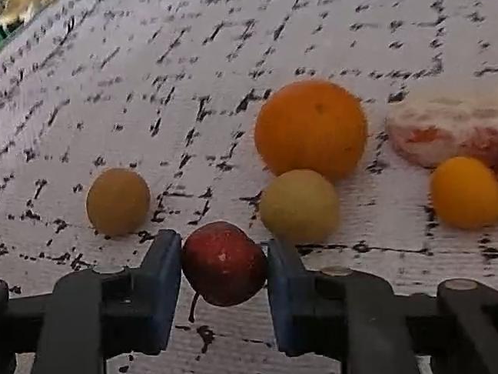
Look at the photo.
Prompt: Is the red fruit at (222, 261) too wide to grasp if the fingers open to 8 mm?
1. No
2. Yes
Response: 2

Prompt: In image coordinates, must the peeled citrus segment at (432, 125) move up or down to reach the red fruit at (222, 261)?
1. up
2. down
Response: 2

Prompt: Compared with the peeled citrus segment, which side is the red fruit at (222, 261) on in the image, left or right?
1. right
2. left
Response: 2

